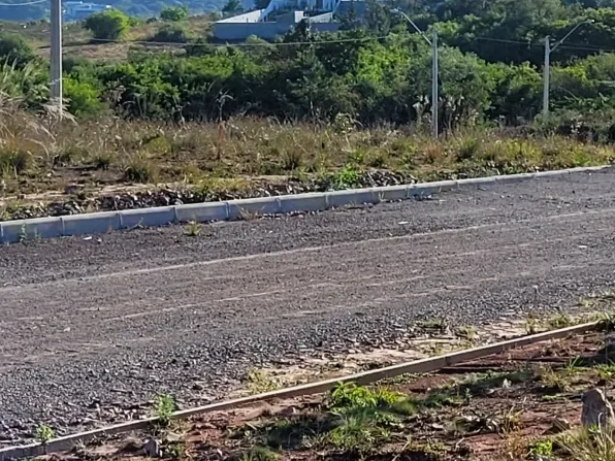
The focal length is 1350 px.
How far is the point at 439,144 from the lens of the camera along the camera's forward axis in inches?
768

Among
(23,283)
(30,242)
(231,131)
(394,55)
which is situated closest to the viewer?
(23,283)

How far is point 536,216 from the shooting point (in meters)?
14.6

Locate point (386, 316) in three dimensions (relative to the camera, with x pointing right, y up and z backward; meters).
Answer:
(0.54, -0.59, -9.34)

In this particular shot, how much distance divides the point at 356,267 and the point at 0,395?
4669 millimetres

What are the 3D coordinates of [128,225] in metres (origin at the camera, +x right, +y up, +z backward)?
(-1.78, 0.05, -13.32)

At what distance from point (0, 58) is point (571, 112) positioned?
12369 millimetres

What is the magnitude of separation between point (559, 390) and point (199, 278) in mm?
3971

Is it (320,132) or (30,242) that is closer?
(30,242)

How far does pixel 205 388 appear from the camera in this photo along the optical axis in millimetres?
7417

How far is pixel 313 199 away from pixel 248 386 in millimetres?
7580

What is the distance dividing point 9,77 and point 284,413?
1549 centimetres

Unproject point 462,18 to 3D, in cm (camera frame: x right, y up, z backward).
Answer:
(800, 1104, -7170)

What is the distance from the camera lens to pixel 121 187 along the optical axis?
49.3 feet

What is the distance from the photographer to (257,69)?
42134 mm

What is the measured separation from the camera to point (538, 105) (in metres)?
43.4

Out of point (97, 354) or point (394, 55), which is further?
point (394, 55)

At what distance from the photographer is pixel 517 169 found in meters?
18.7

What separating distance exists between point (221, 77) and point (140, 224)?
1131 inches

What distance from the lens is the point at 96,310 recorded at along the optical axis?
30.5 ft

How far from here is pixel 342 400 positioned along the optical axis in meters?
6.96

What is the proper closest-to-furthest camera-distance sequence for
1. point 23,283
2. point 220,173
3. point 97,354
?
point 97,354 → point 23,283 → point 220,173

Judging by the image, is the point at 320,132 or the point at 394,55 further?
the point at 394,55
